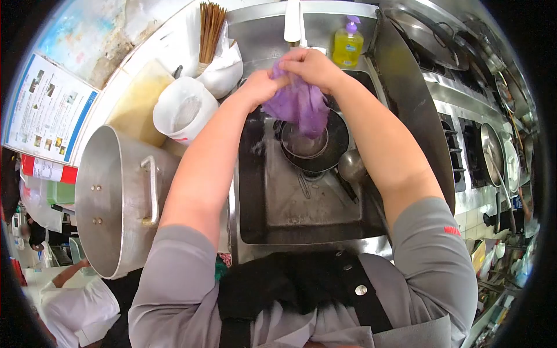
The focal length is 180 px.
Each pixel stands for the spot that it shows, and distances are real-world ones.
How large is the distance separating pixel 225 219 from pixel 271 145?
422mm

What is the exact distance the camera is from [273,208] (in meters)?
0.746

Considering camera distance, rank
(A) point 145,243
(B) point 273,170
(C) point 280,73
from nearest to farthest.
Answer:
(A) point 145,243 < (C) point 280,73 < (B) point 273,170

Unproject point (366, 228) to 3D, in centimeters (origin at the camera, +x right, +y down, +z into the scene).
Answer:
(39.6, 21.0, 64.9)

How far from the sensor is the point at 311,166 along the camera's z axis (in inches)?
28.02

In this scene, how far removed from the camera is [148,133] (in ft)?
1.446

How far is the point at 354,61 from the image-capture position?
44.0 cm

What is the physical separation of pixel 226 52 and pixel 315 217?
0.669 metres

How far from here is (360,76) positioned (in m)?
0.467

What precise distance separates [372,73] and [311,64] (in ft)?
1.109

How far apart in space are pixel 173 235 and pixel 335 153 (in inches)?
25.05

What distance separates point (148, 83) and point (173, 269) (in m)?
0.448

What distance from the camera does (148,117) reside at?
1.334ft

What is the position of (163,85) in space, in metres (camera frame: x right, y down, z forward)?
(-0.301, -0.259, 0.379)

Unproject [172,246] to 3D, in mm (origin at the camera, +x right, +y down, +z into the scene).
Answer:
(-121, 82, 181)

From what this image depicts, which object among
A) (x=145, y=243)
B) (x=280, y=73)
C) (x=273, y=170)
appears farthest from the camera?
(x=273, y=170)

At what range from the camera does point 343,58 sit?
43.8 centimetres

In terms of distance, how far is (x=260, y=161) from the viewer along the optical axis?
0.738 m

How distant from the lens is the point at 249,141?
754 mm

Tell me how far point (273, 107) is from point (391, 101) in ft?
1.136

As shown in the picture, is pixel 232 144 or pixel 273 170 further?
pixel 273 170

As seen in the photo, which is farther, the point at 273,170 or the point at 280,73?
the point at 273,170
